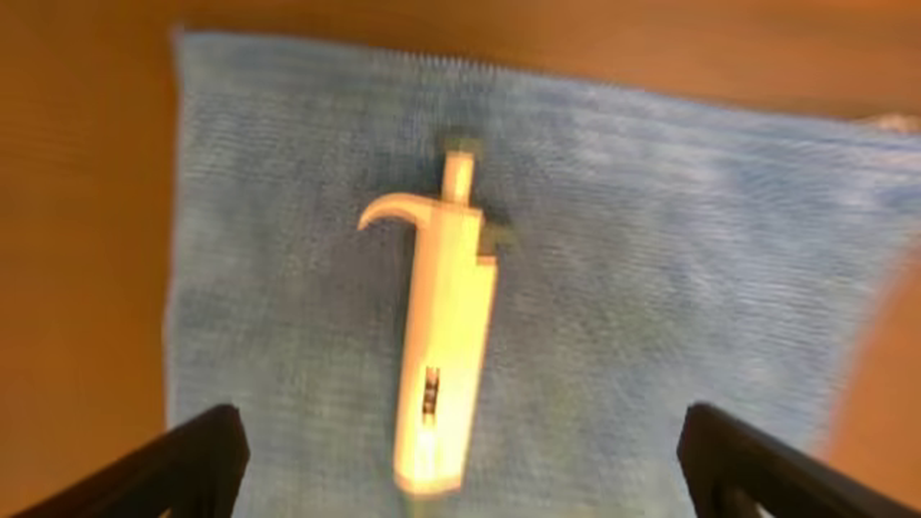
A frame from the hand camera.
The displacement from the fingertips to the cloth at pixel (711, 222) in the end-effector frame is 102 mm to the right, 2 mm up and 118 mm forward.
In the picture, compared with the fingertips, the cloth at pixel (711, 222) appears higher.
